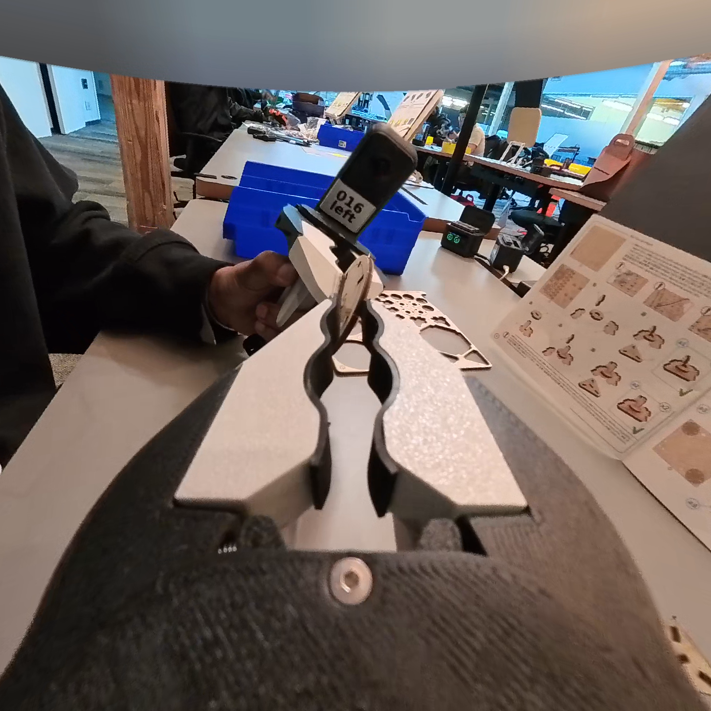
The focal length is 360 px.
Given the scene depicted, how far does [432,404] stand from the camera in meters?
0.086

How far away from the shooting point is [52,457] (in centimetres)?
22.7

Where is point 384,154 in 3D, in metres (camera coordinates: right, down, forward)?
(0.023, -0.150, 0.257)

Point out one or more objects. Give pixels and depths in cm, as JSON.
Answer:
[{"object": "worktop", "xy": [456, 277], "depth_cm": 63.2}, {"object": "cut-out plywood sheet", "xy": [433, 323], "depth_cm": 46.5}]

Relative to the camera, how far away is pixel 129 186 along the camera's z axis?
5.434ft

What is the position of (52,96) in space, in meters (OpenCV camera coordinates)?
(-3.266, -2.807, 3.673)

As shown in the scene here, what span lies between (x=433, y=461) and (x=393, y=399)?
0.019 m

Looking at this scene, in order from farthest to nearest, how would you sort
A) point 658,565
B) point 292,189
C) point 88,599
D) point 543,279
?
point 292,189, point 543,279, point 658,565, point 88,599

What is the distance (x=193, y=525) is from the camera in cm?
6.2

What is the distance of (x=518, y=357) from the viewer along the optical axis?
40.6 centimetres

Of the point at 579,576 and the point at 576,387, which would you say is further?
the point at 576,387

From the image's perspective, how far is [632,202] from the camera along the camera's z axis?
0.389 meters

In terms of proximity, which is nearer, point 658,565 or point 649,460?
point 658,565

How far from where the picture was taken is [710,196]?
1.100 feet

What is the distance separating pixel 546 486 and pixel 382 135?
0.259 m

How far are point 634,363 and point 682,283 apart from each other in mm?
77

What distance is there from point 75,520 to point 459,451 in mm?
227

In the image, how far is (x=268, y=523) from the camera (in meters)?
0.062
